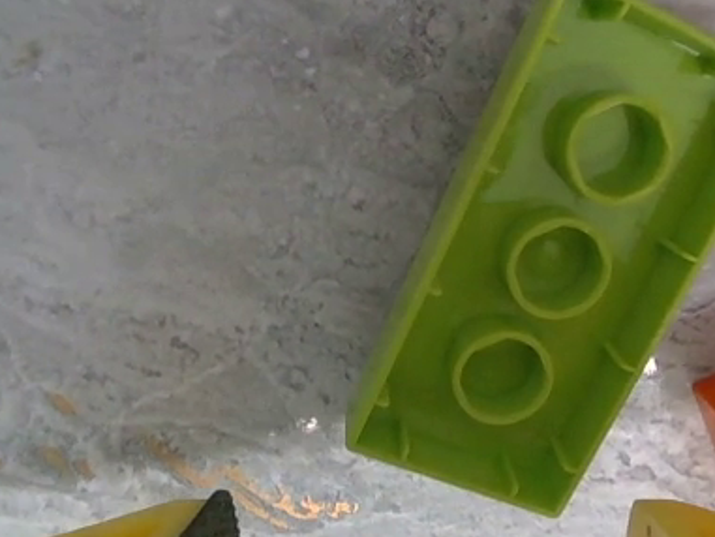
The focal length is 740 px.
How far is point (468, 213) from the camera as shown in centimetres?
9.2

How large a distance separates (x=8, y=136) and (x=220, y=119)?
27mm

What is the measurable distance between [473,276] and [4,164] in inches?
2.43

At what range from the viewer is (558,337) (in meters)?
0.096

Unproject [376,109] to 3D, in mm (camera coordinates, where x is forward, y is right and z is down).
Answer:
(95, 3, -21)

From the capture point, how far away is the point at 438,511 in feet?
0.375

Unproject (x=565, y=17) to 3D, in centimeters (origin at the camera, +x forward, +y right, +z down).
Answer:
(8.5, 2.5, -3.0)

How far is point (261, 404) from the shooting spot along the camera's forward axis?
0.108 m

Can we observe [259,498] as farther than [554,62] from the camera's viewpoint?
Yes

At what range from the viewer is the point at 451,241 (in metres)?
0.087

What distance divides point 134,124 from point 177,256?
1.8 cm

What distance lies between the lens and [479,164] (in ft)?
0.278

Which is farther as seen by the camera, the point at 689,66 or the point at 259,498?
the point at 259,498

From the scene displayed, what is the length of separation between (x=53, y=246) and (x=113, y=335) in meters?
0.014

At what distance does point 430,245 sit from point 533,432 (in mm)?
31

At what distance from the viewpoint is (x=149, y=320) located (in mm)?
104

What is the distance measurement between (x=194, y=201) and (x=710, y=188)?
6.6 cm

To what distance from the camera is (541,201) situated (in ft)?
0.300

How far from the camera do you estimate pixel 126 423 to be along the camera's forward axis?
0.109 meters

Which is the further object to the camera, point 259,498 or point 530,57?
point 259,498

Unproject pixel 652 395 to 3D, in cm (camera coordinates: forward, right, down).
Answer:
(10.9, 4.5, 1.9)
